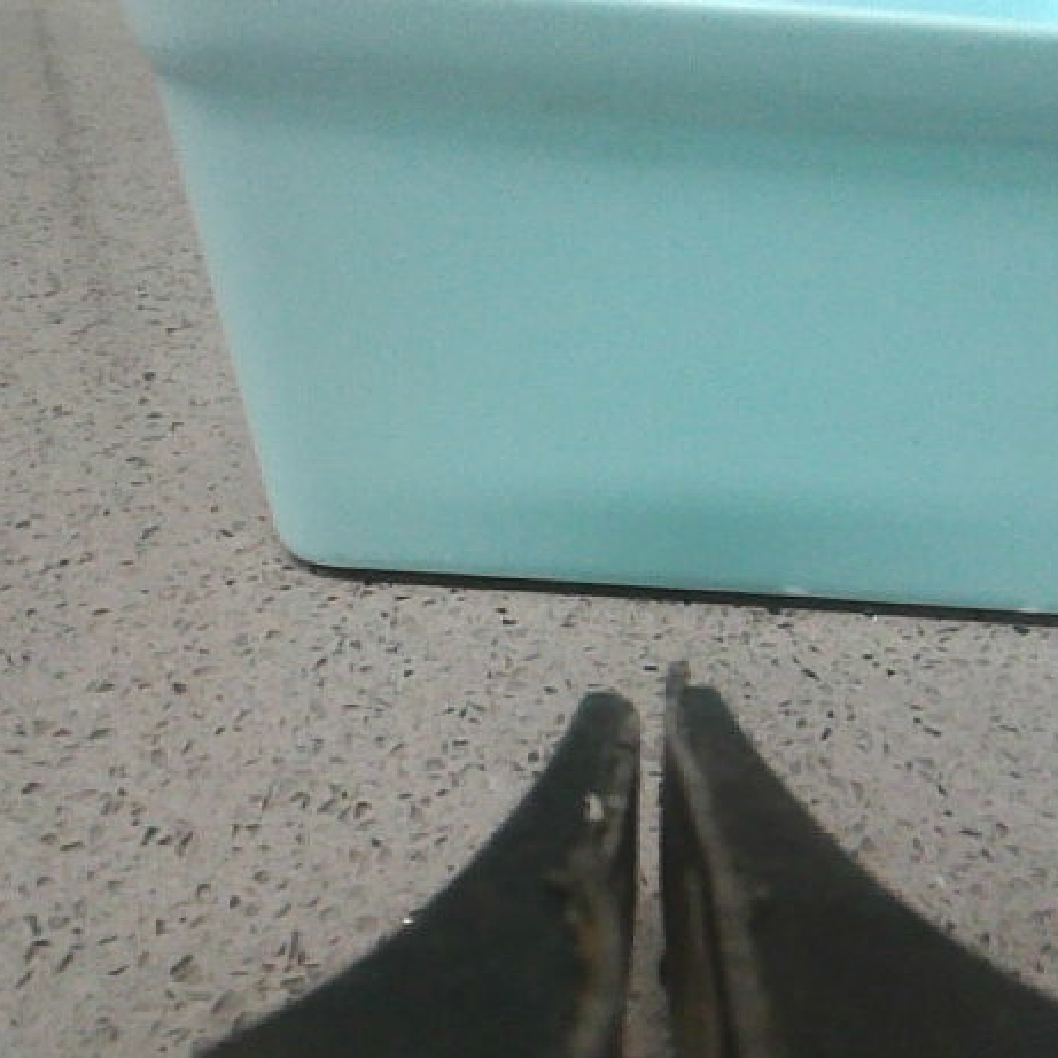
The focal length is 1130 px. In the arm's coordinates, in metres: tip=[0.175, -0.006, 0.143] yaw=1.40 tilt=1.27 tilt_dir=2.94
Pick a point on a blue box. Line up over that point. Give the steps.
Blue box: pixel (831, 301)
Spot straight below the gripper: (600, 1026)
Gap right in the image ≈ 0.025 m
Gap up in the image ≈ 0.074 m
Image right, in the arm's axes = (cos(yaw), sin(yaw)) = (cos(1.40), sin(1.40)) = (0.170, 0.985)
Image up, in the arm's axes = (-sin(yaw), cos(yaw)) = (-0.985, 0.170)
Move = gap right × image right + gap up × image up = 0.025 × (0.170, 0.985) + 0.074 × (-0.985, 0.170) = (-0.069, 0.037) m
Target = tip + move = (0.175, -0.006) + (-0.069, 0.037) = (0.106, 0.031) m
Distance to move = √((-0.069)² + 0.037²) = 0.078 m
Lined up already (within 0.02 m)? 0.078 ≥ 0.02, so no
